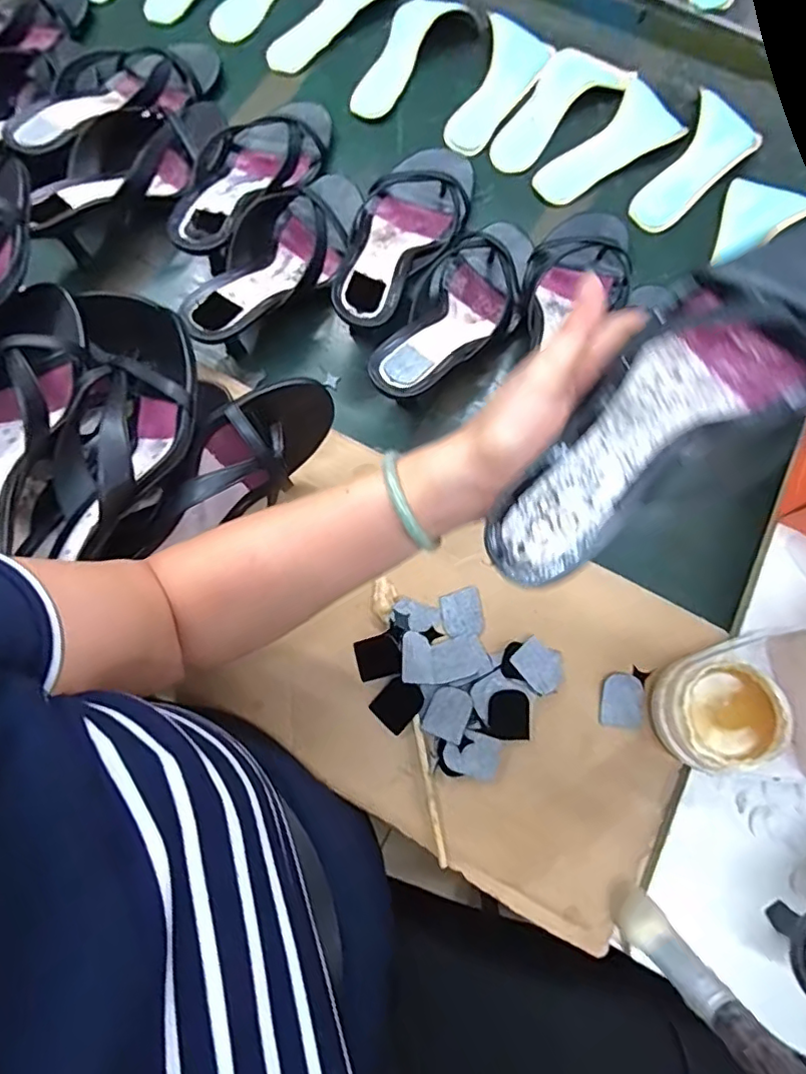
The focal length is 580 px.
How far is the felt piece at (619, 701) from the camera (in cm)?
43.4
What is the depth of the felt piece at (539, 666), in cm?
43.1
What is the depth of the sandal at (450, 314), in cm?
51.6
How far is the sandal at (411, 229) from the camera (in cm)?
53.9
